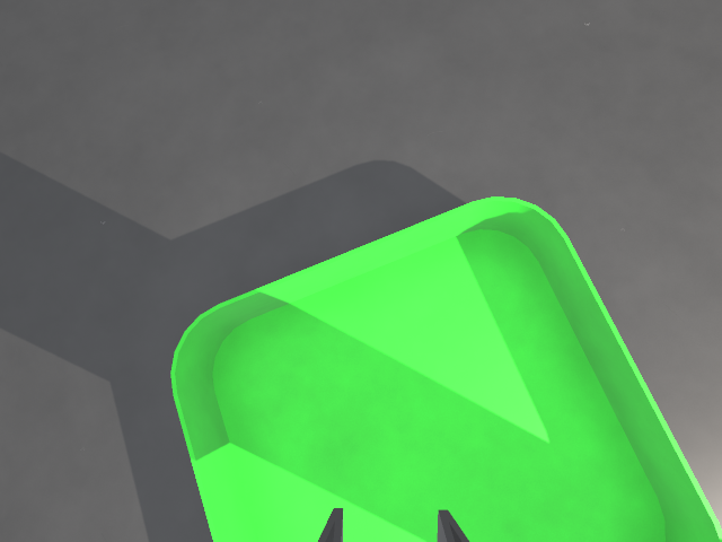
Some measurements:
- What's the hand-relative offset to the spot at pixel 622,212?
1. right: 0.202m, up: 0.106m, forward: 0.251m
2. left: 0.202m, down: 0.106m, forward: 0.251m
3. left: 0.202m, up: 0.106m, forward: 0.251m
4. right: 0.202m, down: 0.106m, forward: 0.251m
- 1
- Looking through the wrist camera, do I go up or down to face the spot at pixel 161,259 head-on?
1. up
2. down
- 1
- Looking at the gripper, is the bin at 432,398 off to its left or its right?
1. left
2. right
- 2
